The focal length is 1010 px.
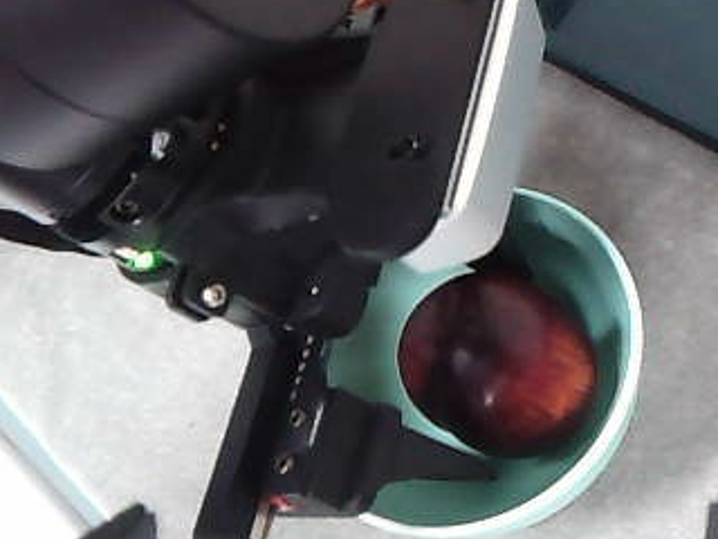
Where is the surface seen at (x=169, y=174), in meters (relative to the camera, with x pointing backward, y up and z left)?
(-0.225, 0.021, 0.041)

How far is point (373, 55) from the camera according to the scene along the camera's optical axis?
210 mm

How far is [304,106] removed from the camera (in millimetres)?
222

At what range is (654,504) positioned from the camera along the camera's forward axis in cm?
32.8

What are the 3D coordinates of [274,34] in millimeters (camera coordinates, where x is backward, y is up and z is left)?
(-174, 40, 14)

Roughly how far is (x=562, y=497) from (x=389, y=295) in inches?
3.87

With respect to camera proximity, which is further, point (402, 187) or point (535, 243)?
point (535, 243)

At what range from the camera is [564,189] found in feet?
1.267

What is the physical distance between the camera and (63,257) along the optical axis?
1.576 feet

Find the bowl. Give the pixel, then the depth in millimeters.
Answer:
(613,362), 312 millimeters

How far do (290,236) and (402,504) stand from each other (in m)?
0.103

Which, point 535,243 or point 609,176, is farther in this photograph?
point 609,176

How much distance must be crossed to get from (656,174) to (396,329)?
116 millimetres

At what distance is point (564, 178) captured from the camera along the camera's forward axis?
1.274 feet

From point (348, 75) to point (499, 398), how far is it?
0.124 meters

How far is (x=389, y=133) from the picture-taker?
0.201 m

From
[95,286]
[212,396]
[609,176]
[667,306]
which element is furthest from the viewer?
[95,286]

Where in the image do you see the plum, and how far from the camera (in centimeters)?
(499, 362), 30.3 centimeters

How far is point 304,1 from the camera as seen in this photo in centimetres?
18.0
